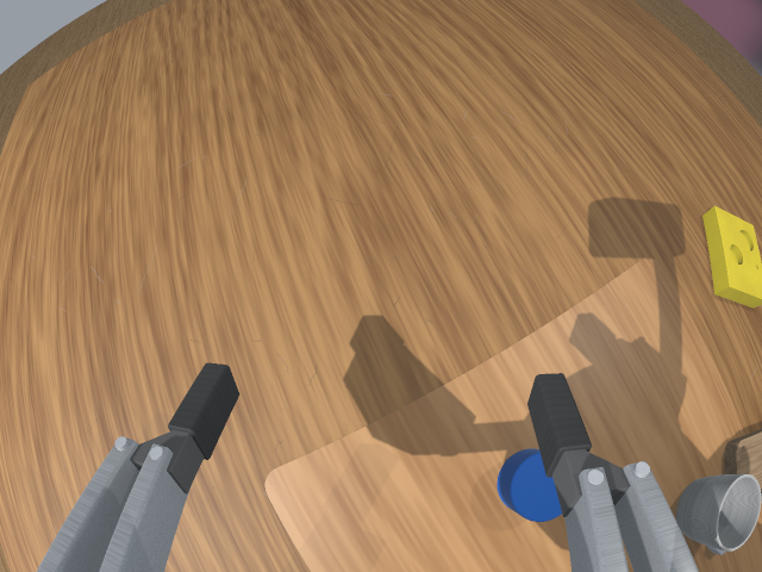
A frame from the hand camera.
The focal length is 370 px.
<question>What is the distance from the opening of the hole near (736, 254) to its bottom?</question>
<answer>7mm</answer>
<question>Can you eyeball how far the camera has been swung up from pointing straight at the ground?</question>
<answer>21 deg</answer>
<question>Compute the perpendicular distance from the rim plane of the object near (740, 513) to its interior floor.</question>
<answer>40mm</answer>
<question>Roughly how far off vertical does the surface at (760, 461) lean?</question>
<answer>90 deg</answer>
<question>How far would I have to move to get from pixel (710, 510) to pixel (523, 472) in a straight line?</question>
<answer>131mm</answer>
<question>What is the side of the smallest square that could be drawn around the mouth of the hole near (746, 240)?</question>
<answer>21mm</answer>
